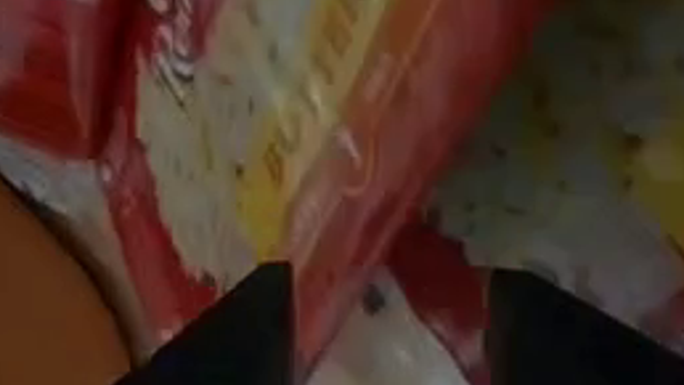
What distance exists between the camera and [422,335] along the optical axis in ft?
0.55

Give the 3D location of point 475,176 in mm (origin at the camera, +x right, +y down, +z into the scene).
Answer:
(21, -3, 139)

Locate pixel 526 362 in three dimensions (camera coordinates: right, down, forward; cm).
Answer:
(1.9, 1.8, 9.1)

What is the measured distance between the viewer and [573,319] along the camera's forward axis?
0.288ft

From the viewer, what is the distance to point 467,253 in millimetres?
146

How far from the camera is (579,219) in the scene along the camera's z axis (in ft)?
0.43

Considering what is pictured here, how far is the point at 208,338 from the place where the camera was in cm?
8.2

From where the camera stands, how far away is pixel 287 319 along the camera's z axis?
0.09 meters

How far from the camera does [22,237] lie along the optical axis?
0.767 ft

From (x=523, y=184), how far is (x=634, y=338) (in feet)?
0.17

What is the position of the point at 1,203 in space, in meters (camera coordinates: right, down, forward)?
(-0.097, 0.003, 0.242)

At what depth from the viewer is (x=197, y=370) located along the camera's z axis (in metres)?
0.07

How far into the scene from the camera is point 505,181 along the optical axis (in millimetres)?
136
